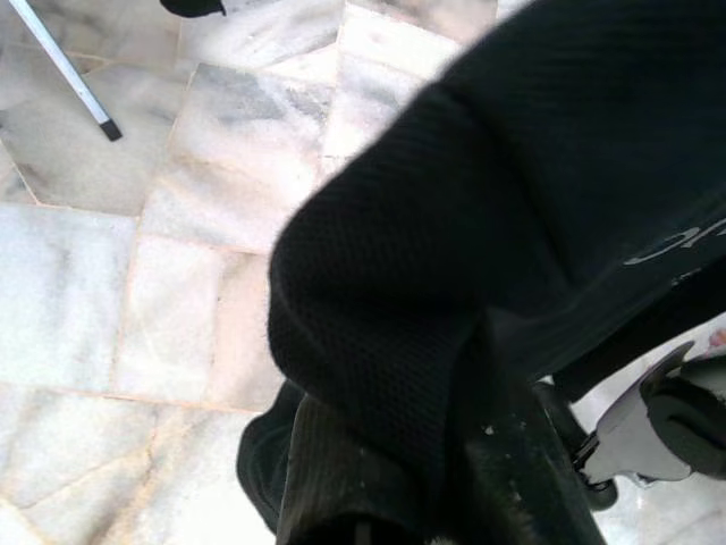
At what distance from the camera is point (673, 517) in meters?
0.70

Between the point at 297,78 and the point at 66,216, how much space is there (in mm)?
478

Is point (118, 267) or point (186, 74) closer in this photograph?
point (118, 267)

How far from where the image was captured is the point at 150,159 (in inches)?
31.81

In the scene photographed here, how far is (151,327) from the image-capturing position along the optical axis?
71.4cm

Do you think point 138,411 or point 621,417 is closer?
point 621,417

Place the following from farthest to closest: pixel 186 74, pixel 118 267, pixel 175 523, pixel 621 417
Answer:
1. pixel 186 74
2. pixel 118 267
3. pixel 175 523
4. pixel 621 417

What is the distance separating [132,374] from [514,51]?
2.460 feet

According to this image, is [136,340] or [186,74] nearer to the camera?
[136,340]

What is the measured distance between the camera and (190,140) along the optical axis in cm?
82.6

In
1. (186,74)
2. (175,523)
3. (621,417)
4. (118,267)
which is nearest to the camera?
(621,417)

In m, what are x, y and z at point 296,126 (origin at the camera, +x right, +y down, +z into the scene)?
(-0.136, -0.271, 0.852)

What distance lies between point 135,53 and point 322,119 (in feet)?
1.27

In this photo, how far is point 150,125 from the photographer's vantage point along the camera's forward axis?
32.67 inches

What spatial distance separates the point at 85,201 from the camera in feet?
2.54

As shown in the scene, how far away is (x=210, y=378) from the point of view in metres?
0.70

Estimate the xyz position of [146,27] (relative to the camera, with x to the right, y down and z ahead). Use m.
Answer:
(-0.439, -0.482, 0.897)

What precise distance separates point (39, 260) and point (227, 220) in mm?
301

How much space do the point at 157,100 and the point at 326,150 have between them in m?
0.33

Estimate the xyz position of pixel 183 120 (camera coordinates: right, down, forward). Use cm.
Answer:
(-34.2, -27.8, 83.7)

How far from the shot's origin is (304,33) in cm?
92.1

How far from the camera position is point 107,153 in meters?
0.81

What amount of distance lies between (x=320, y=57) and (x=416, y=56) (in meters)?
0.19
